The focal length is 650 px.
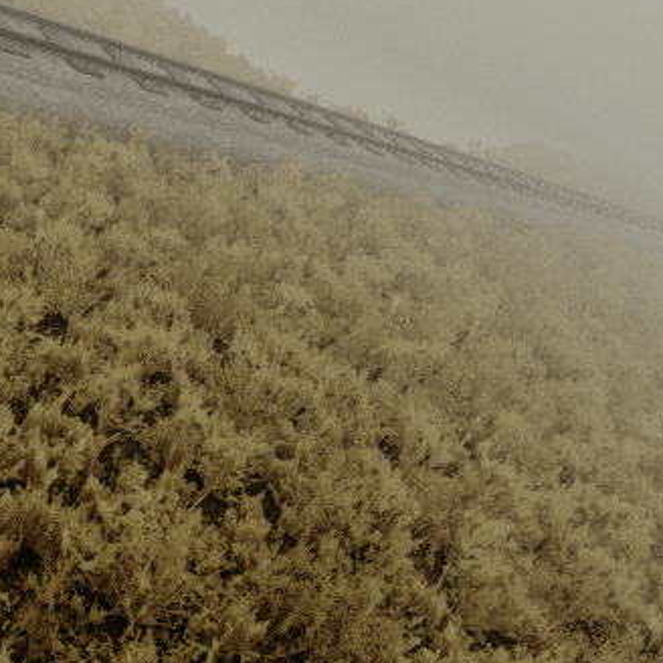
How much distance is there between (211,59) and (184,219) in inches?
451

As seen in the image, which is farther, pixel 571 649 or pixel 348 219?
pixel 348 219

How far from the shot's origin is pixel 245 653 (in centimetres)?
415

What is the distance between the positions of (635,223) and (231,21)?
77.0 feet

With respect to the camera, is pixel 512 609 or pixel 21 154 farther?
pixel 21 154

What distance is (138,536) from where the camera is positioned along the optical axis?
3.79 meters

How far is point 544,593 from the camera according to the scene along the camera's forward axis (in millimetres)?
5734

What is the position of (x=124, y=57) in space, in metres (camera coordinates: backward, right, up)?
(-11.65, -3.97, 5.26)

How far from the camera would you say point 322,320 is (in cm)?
739

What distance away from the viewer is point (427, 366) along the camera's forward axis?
24.1ft

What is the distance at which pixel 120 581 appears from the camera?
3.79 m

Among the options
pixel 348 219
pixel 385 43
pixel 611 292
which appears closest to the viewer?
pixel 348 219

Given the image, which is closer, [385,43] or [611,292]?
[611,292]

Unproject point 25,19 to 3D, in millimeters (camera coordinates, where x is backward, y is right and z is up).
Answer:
(-10537, -5403, 5512)

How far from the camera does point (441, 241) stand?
12.6 metres

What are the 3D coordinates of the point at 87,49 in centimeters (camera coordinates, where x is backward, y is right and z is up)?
(-1116, -450, 521)

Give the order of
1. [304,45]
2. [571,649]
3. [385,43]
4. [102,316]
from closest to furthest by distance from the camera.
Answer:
[571,649], [102,316], [304,45], [385,43]

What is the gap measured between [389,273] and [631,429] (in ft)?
12.8

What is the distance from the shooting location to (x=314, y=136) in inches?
542
